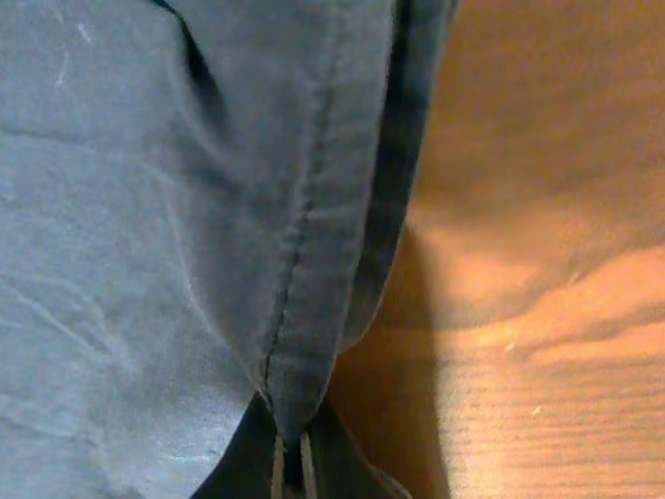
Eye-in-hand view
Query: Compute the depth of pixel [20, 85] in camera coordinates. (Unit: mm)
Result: 163 millimeters
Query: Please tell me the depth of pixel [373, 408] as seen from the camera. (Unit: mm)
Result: 171 millimeters
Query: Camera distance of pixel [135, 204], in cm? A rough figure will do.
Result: 17 centimeters
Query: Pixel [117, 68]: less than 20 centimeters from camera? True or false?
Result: true
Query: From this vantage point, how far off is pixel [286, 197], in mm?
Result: 165 millimeters
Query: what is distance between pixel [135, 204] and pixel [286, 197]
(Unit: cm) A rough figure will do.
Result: 6 centimeters
